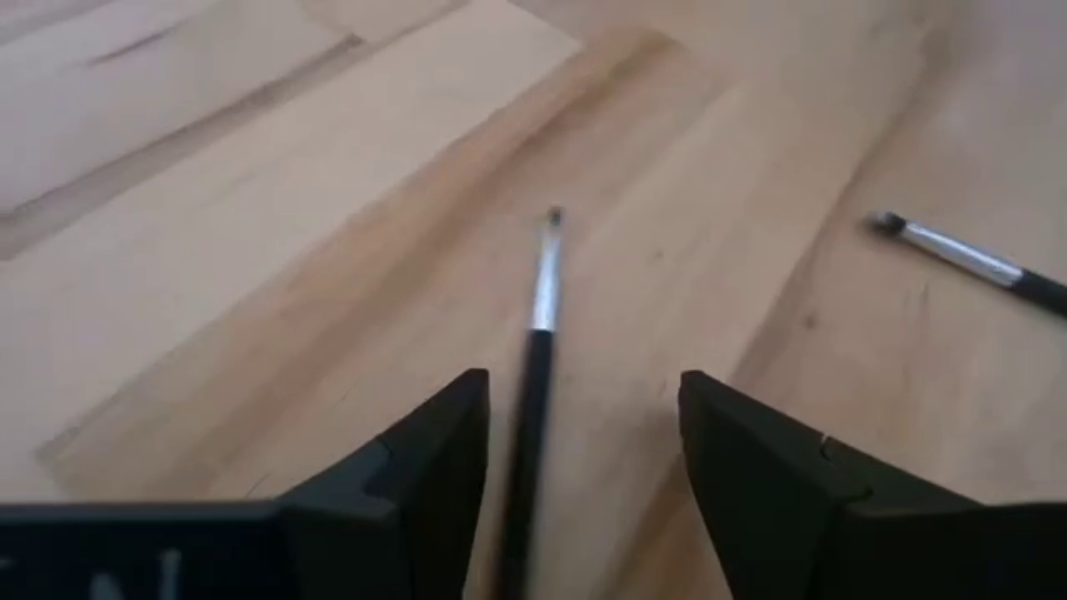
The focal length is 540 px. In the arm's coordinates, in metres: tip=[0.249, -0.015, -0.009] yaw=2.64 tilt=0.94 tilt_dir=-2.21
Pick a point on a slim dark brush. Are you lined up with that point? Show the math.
Slim dark brush: at (537, 335)
Spot straight below the gripper: (580, 411)
Offset right in the image ≈ -0.009 m
Offset up in the image ≈ 0.018 m
Image right, in the arm's axes = (cos(yaw), sin(yaw)) = (cos(2.64), sin(2.64)) = (-0.877, 0.481)
Image up, in the arm's axes = (-sin(yaw), cos(yaw)) = (-0.481, -0.877)
Move = offset right * image right + offset up * image up = -0.009 * (-0.877, 0.481) + 0.018 * (-0.481, -0.877) = (-0.001, -0.020) m
Goal = tip + move = (0.249, -0.015) + (-0.001, -0.020) = (0.248, -0.035) m
Length of the move = sqrt((-0.001)^2 + (-0.020)^2) = 0.02002 m
Lined up (within 0.02 m)? 0.02002 >= 0.02, so no
